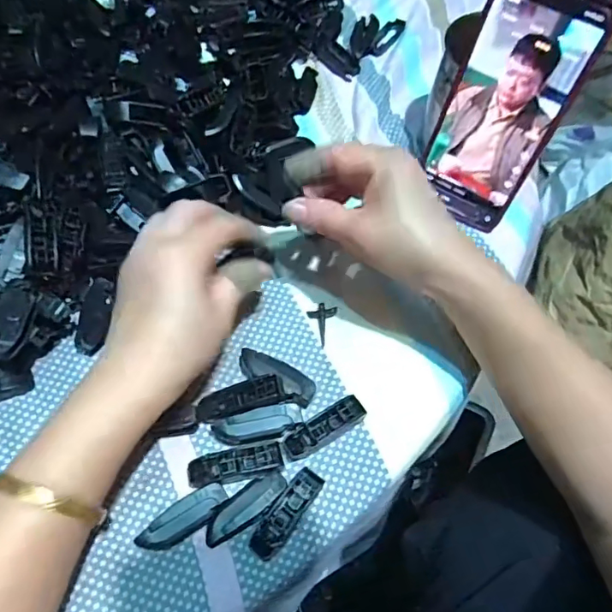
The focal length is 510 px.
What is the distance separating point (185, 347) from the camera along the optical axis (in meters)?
0.267

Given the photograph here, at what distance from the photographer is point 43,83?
16.18 inches

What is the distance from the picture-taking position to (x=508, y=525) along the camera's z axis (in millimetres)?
377

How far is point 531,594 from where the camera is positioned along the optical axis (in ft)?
1.107

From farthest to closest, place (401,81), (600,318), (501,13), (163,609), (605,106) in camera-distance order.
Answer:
(605,106)
(600,318)
(401,81)
(501,13)
(163,609)

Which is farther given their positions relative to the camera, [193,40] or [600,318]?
[600,318]

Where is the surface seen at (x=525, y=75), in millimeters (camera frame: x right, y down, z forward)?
(145, -149, 351)

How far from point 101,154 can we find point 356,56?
0.270 meters

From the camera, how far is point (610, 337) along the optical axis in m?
0.970

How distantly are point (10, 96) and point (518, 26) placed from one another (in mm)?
360

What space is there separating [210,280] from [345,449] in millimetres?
135

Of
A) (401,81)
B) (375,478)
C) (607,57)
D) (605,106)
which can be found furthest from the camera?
(607,57)

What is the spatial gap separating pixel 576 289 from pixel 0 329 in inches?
38.54

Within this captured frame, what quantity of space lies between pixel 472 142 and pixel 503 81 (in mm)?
44

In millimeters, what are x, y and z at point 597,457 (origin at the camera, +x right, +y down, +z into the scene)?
(173, 90, 292)

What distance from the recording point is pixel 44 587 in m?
0.224

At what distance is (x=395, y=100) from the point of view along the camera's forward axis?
19.43 inches

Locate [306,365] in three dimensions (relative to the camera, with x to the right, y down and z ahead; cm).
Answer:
(0.0, 4.3, 34.7)

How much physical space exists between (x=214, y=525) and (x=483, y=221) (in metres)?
0.304

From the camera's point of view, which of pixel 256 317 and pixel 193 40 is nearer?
pixel 256 317

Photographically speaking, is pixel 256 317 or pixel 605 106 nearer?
pixel 256 317

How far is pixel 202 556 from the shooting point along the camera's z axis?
278 mm

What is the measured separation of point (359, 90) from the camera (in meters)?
0.493
